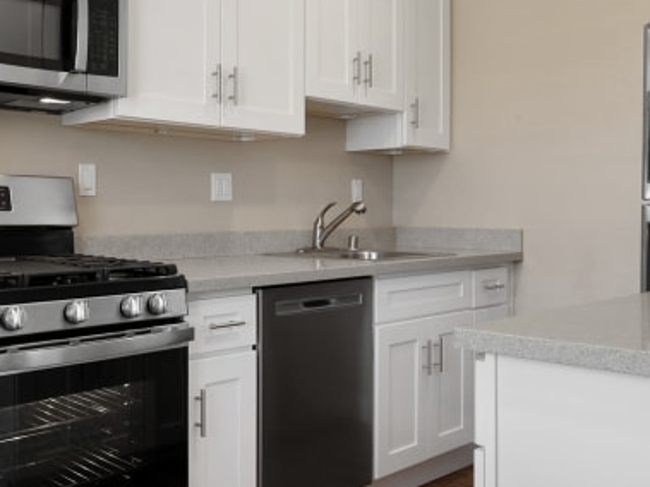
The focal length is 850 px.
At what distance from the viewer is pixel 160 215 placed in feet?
10.3

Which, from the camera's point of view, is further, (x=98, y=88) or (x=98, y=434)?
(x=98, y=88)

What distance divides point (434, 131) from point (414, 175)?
0.98ft

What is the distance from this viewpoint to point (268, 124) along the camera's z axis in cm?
312

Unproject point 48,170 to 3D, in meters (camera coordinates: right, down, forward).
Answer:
(-0.91, -0.25, 2.74)

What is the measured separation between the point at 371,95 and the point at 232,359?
4.97ft

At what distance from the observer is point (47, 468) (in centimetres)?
195

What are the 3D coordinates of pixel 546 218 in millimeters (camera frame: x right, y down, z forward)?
(902, -97, 3883)

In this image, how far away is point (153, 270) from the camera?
226 centimetres

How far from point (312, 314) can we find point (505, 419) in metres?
1.45

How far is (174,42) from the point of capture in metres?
2.77

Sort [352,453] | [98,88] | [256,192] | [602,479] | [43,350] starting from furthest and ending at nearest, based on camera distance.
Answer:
[256,192] → [352,453] → [98,88] → [43,350] → [602,479]

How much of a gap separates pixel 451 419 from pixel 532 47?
5.28ft

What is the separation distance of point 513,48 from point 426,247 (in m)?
0.95

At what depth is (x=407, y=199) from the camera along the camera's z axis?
4291mm

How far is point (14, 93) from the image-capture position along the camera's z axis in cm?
235

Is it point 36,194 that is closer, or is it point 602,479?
point 602,479

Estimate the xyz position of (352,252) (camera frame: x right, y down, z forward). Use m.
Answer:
(0.10, 0.04, 3.63)

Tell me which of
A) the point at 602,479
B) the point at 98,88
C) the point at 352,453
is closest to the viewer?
the point at 602,479

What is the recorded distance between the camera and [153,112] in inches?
106

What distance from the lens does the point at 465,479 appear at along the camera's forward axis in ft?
12.2

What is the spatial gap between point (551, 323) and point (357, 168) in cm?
265

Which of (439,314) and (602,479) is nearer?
(602,479)
